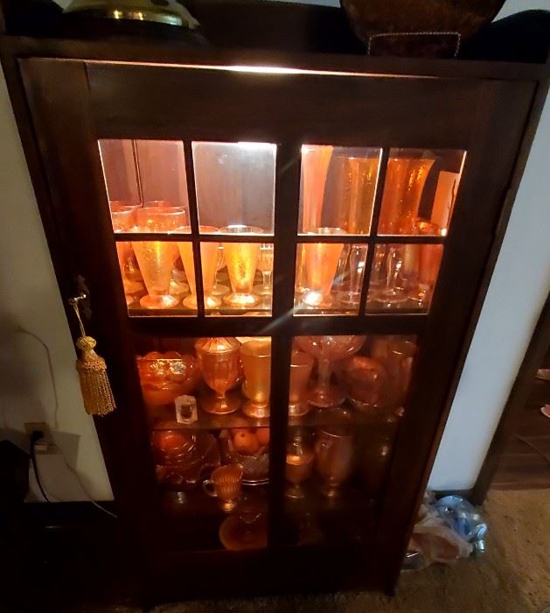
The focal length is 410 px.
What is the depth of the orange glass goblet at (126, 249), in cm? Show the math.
Edge pixels: (123, 204), (133, 305)
Real size ≈ 17.5 cm
Size in the image = √((133 − 123)² + (305 − 204)²) = 101 px
Distance from the camera = focal length × real size ÷ size in the image = 410 × 17.5 ÷ 101 = 71.0 cm
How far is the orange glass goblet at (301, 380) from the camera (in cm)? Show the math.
Edge pixels: (303, 352), (298, 417)
Real size ≈ 14.9 cm
Size in the image = √((303 − 298)² + (417 − 352)²) = 65 px
Distance from the camera = focal length × real size ÷ size in the image = 410 × 14.9 ÷ 65 = 94.0 cm
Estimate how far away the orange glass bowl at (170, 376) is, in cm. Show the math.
Edge pixels: (139, 379), (198, 379)
Real size ≈ 13.1 cm
Size in the image = 198 − 139 = 59 px
Distance from the camera = focal length × real size ÷ size in the image = 410 × 13.1 ÷ 59 = 91.0 cm
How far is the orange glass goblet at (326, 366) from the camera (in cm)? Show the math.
Edge pixels: (330, 335), (330, 407)
Real size ≈ 16.3 cm
Size in the image = 407 − 335 = 72 px
Distance from the camera = focal length × real size ÷ size in the image = 410 × 16.3 ÷ 72 = 92.8 cm
